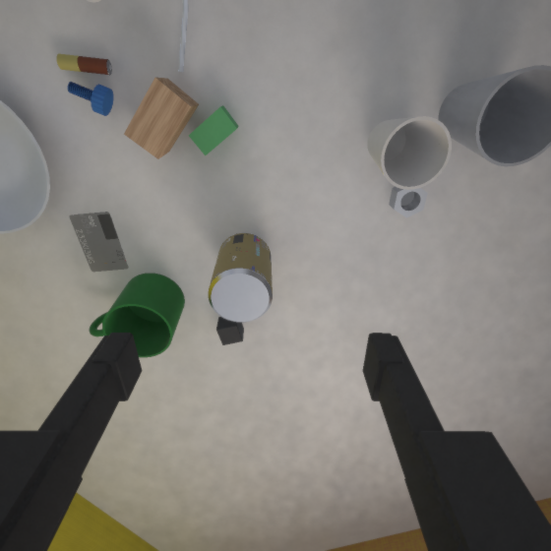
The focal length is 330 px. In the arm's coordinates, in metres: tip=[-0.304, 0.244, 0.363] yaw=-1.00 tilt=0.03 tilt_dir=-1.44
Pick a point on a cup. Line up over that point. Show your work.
Cup: at (505, 117)
Where the gripper would land: (260, 172)
Error right in the image ≈ 0.269 m
Error up in the image ≈ 0.066 m
Image right, in the arm's axes = (cos(yaw), sin(yaw)) = (cos(-1.00), sin(-1.00)) = (0.540, -0.841)
Image up, in the arm's axes = (-sin(yaw), cos(yaw)) = (0.841, 0.540)
Move = error right · image right + error up · image up = 0.269 · (0.540, -0.841) + 0.066 · (0.841, 0.540) = (0.201, -0.191) m
Target = tip + move = (-0.304, 0.244) + (0.201, -0.191) = (-0.103, 0.053) m
Distance to move = √(0.201² + (-0.191)²) = 0.277 m
Lined up already (within 0.02 m)? 0.277 ≥ 0.02, so no
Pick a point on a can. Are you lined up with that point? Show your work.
Can: at (242, 278)
Where the gripper would land: (260, 172)
Error right in the image ≈ -0.020 m
Error up in the image ≈ -0.090 m
Image right, in the arm's axes = (cos(yaw), sin(yaw)) = (cos(-1.00), sin(-1.00)) = (0.540, -0.841)
Image up, in the arm's axes = (-sin(yaw), cos(yaw)) = (0.841, 0.540)
Move = error right · image right + error up · image up = -0.020 · (0.540, -0.841) + (-0.090) · (0.841, 0.540) = (-0.086, -0.032) m
Target = tip + move = (-0.304, 0.244) + (-0.086, -0.032) = (-0.390, 0.212) m
Distance to move = √((-0.086)² + (-0.032)²) = 0.092 m
Lined up (within 0.02 m)? 0.092 ≥ 0.02, so no
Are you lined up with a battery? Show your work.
Battery: at (84, 64)
Where the gripper would land: (260, 172)
Error right in the image ≈ -0.180 m
Error up in the image ≈ 0.113 m
Image right, in the arm's axes = (cos(yaw), sin(yaw)) = (cos(-1.00), sin(-1.00)) = (0.540, -0.841)
Image up, in the arm's axes = (-sin(yaw), cos(yaw)) = (0.841, 0.540)
Move = error right · image right + error up · image up = -0.180 · (0.540, -0.841) + 0.113 · (0.841, 0.540) = (-0.002, 0.212) m
Target = tip + move = (-0.304, 0.244) + (-0.002, 0.212) = (-0.306, 0.456) m
Distance to move = √((-0.002)² + 0.212²) = 0.212 m
Lined up (within 0.02 m)? 0.212 ≥ 0.02, so no
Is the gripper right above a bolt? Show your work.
Bolt: at (96, 96)
Where the gripper would land: (260, 172)
Error right in the image ≈ -0.168 m
Error up in the image ≈ 0.084 m
Image right, in the arm's axes = (cos(yaw), sin(yaw)) = (cos(-1.00), sin(-1.00)) = (0.540, -0.841)
Image up, in the arm's axes = (-sin(yaw), cos(yaw)) = (0.841, 0.540)
Move = error right · image right + error up · image up = -0.168 · (0.540, -0.841) + 0.084 · (0.841, 0.540) = (-0.020, 0.187) m
Target = tip + move = (-0.304, 0.244) + (-0.020, 0.187) = (-0.324, 0.431) m
Distance to move = √((-0.020)² + 0.187²) = 0.188 m
Lined up (within 0.02 m)? 0.188 ≥ 0.02, so no
